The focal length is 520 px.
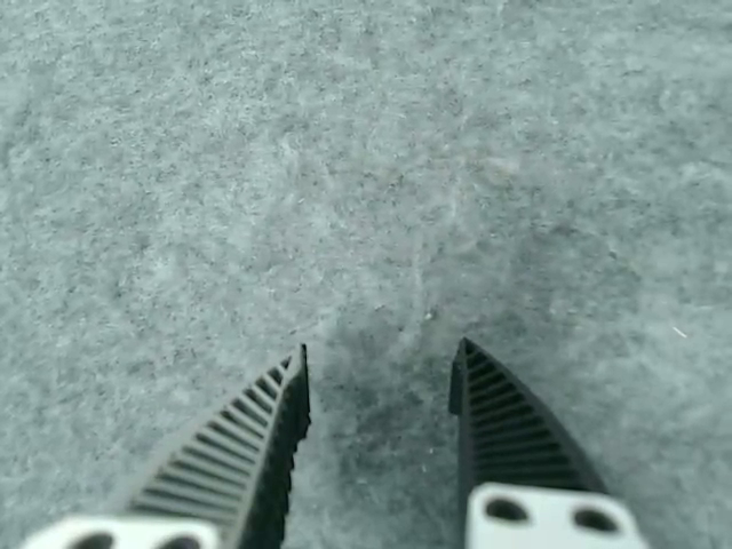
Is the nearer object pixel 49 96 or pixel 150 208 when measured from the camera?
pixel 150 208

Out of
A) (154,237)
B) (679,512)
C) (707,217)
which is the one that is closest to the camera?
(679,512)

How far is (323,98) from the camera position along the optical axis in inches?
7.72

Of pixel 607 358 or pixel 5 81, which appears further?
pixel 5 81

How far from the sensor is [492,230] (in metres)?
0.166

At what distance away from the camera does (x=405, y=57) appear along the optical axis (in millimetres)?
199

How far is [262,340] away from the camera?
6.37 inches

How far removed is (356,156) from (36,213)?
0.120 metres

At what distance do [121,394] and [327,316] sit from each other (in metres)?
0.069

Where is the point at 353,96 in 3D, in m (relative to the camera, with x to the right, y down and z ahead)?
(-0.004, -0.067, 0.195)

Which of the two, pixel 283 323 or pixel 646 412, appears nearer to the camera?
pixel 646 412

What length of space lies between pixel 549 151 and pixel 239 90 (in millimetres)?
119

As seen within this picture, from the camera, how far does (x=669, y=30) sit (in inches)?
7.41

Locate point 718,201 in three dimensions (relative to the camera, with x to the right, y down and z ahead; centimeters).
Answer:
(11.0, -2.3, 16.1)

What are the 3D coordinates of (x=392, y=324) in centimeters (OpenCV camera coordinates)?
(0.9, 1.5, 15.8)

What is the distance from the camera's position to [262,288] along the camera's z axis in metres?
0.168

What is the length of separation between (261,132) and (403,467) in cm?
12.8

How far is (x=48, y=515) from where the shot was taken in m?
0.151

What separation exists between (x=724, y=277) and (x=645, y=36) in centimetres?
9.5

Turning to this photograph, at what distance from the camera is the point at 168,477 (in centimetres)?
8.7

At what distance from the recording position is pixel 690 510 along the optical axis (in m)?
0.132

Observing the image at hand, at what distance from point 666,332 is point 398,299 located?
0.077 meters

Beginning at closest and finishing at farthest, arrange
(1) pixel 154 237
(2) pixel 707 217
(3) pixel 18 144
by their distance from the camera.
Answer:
1. (2) pixel 707 217
2. (1) pixel 154 237
3. (3) pixel 18 144
